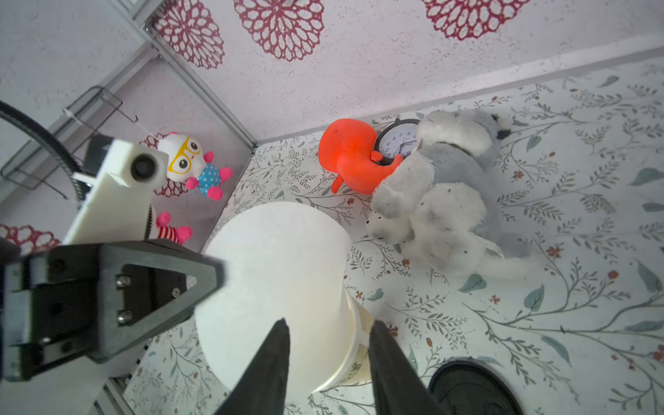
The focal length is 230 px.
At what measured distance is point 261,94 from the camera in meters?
0.693

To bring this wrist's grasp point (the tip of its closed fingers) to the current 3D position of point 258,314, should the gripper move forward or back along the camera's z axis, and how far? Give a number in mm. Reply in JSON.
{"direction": "forward", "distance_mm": 50}

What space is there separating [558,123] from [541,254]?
206 mm

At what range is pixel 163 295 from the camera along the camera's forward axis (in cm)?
16.4

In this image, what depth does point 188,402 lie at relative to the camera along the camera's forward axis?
42.3cm

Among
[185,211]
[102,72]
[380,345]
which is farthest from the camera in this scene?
[185,211]

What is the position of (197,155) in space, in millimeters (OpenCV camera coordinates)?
(-373, -126, 657)

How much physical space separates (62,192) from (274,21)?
56.6 cm

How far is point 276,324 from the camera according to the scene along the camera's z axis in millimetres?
90

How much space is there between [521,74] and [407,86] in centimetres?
21.2

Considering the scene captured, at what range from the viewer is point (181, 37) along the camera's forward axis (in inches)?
24.55

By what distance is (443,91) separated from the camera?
519 mm

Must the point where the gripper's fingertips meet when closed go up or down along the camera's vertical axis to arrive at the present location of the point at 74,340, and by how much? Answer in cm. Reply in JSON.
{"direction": "down", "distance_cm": 2.3}

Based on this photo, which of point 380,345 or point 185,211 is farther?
point 185,211

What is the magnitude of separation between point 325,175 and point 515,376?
445 millimetres

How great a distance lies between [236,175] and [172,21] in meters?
0.416

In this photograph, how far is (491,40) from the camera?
1.396 feet

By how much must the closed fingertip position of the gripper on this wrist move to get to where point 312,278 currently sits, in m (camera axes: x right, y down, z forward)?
(-0.011, -0.007, 0.049)

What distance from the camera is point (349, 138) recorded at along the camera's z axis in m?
0.445

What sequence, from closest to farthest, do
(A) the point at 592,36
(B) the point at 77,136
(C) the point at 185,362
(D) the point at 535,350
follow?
1. (D) the point at 535,350
2. (A) the point at 592,36
3. (C) the point at 185,362
4. (B) the point at 77,136

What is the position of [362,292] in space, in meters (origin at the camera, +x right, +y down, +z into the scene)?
(0.054, 0.132, 0.370)

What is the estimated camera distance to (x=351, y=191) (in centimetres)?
49.5

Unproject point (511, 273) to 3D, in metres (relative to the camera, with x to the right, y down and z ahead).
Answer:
(0.200, 0.071, 0.254)

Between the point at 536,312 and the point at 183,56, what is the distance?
932mm

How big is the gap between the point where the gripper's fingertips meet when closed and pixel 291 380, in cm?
7.4

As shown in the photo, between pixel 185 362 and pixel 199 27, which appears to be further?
pixel 199 27

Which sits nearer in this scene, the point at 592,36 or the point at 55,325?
the point at 55,325
